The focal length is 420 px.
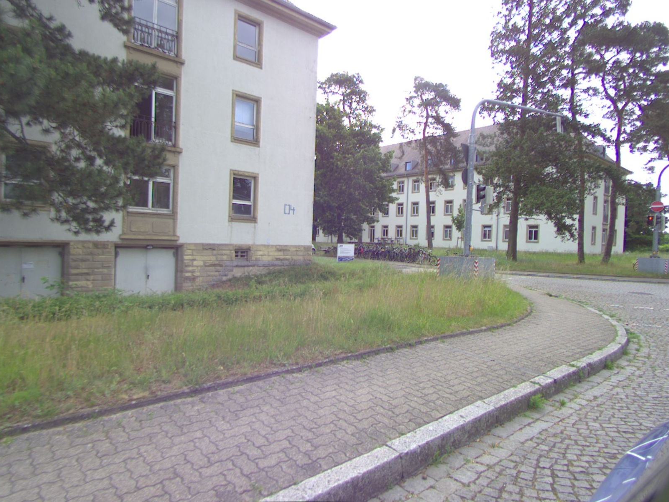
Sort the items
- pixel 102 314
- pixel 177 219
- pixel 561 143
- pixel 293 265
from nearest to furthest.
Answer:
pixel 102 314, pixel 177 219, pixel 293 265, pixel 561 143

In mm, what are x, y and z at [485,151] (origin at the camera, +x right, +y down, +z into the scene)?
(11152, -7149, 31729)

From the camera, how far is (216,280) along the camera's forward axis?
58.2ft

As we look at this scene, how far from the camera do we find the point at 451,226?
61.2 m

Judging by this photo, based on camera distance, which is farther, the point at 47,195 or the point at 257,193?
the point at 257,193

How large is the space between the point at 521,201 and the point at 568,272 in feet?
29.0

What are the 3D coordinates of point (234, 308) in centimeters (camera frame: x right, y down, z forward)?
(-168, 92, 689)

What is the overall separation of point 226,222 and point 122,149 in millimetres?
8251

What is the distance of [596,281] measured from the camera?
18779 mm

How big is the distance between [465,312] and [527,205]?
19.5m

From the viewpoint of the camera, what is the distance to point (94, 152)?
9837mm

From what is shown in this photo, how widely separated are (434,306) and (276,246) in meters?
13.5

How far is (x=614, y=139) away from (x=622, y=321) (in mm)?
23871

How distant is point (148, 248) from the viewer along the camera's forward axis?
16316 millimetres

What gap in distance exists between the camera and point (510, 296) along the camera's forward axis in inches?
389

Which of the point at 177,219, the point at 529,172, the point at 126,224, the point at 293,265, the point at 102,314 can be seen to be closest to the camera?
the point at 102,314

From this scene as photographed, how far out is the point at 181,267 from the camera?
17.0 m

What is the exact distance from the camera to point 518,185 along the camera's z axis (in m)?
27.4

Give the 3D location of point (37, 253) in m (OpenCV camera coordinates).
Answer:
(-10.33, 0.09, 13.76)

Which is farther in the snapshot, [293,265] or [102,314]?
[293,265]

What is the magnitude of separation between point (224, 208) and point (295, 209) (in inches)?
158

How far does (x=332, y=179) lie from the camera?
3397cm

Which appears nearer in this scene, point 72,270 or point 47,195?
point 47,195
